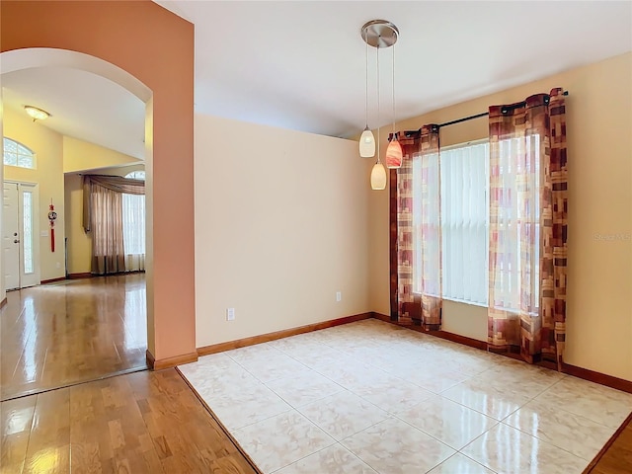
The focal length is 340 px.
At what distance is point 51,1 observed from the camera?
8.09ft

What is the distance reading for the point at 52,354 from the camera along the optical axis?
3281mm

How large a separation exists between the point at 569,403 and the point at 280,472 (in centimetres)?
207

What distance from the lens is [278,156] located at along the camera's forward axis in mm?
3812

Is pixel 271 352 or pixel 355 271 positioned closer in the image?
pixel 271 352

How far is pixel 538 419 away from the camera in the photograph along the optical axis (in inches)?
86.9

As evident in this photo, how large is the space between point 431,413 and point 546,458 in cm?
65

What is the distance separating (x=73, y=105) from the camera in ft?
17.2

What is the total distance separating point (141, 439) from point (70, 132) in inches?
289

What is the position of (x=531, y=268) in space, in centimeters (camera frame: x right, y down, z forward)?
(188, 27, 296)

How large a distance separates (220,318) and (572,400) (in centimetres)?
301

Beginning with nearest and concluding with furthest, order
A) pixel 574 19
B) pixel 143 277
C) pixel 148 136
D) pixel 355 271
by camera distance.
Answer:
pixel 574 19
pixel 148 136
pixel 355 271
pixel 143 277

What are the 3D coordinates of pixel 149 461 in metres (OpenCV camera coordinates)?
(-0.89, 1.20, 1.82)

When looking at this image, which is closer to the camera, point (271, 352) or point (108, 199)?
point (271, 352)

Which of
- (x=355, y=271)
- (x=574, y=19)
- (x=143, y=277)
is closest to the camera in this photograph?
(x=574, y=19)

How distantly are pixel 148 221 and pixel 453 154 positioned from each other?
124 inches

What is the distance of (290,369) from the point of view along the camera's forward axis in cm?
300

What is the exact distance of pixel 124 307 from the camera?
5211 millimetres

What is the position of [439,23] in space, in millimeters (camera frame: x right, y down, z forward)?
(939, -1619, 2574)

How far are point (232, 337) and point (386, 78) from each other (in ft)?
10.1

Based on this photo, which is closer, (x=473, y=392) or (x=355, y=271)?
(x=473, y=392)

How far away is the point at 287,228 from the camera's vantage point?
3.93 m

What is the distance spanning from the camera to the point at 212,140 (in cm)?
336
